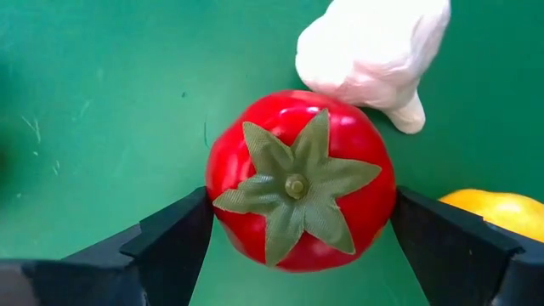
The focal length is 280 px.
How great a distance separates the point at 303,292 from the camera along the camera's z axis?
0.149 meters

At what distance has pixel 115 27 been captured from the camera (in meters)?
0.137

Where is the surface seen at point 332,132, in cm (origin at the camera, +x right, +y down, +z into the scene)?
(1.8, -0.7, 8.6)

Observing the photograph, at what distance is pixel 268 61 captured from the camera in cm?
13.9

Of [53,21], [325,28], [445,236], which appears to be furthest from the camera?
[53,21]

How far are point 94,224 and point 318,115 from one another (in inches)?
5.28

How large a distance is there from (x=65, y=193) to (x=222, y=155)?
108mm

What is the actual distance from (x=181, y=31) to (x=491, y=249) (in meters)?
0.148

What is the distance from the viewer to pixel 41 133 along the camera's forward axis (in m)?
0.141

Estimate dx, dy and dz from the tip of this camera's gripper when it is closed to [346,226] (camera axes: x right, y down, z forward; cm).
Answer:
(1.2, 0.2, -2.6)

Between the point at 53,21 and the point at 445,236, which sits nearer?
the point at 445,236

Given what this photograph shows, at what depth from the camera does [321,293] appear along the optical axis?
149 mm

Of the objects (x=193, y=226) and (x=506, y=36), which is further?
(x=506, y=36)

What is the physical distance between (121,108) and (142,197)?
1.87 inches

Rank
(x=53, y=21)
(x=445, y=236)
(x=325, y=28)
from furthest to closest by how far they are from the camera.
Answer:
(x=53, y=21) > (x=325, y=28) > (x=445, y=236)

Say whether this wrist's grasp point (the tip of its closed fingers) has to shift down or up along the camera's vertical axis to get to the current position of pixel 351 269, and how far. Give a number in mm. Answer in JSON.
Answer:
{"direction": "down", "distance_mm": 42}

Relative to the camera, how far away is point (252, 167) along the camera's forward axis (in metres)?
0.086

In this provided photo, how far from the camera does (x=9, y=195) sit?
143mm

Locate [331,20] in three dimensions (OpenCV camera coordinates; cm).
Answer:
(2.1, -4.9, 9.9)

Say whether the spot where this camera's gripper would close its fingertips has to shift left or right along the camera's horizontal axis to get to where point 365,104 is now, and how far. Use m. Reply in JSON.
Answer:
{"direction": "right", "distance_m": 0.026}

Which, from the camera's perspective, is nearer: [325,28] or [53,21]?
[325,28]

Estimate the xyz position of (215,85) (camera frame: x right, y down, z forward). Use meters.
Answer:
(-0.030, -0.036, 0.140)

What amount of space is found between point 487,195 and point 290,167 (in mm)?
97

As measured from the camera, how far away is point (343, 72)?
9.5 centimetres

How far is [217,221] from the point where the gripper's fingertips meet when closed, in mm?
55

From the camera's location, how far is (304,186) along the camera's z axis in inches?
3.31

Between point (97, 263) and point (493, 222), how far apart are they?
136 mm
